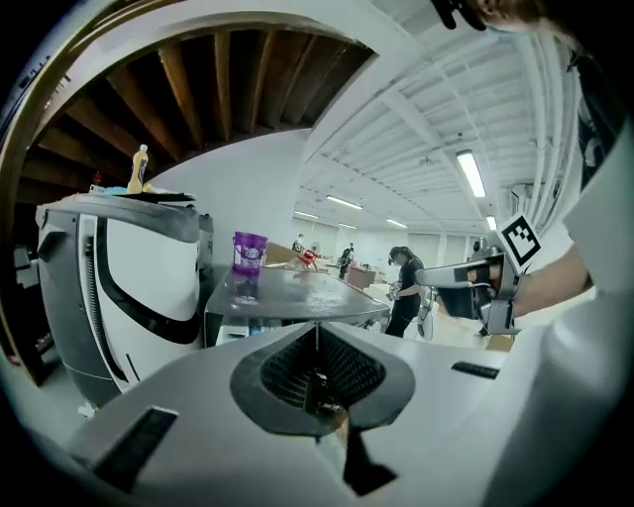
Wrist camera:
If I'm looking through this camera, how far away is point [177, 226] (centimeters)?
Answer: The depth is 38.7 cm.
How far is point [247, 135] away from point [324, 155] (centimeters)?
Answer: Just about 155.7 cm.
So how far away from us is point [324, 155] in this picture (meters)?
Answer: It's 2.519 m away.
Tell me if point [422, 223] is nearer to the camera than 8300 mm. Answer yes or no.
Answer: yes
